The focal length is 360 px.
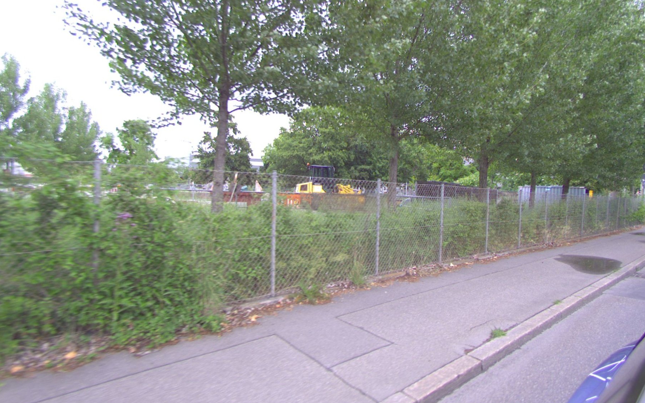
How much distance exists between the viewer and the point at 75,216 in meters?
3.23

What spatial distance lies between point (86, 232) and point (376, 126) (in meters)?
7.56

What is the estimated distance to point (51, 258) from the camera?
3058 mm

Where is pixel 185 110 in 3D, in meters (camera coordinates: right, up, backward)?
(-2.10, 1.33, -5.39)

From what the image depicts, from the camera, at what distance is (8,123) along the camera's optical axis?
2462cm

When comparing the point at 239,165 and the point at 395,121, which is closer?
the point at 395,121

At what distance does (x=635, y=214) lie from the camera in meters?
19.6

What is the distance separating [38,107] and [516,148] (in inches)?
1410

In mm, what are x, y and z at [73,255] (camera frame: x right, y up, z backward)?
(-2208, -465, -3122)

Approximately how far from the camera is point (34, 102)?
80.5ft

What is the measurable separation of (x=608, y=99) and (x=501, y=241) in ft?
27.7

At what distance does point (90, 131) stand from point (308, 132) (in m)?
23.3

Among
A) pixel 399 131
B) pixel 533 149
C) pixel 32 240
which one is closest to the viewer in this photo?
pixel 32 240

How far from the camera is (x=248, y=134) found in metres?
54.1

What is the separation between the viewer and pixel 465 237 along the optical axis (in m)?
8.20

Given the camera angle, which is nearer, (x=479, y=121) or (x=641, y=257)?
(x=479, y=121)

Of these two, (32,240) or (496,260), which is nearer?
(32,240)

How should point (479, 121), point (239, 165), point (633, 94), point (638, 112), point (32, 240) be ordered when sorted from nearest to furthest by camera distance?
point (32, 240) < point (479, 121) < point (633, 94) < point (638, 112) < point (239, 165)

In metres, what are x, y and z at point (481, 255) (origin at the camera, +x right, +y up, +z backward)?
(3.62, -1.18, -8.20)

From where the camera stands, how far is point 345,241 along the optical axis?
565 centimetres

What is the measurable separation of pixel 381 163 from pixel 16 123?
37.0 meters

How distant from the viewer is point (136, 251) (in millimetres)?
3727

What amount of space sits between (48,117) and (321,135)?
2644cm
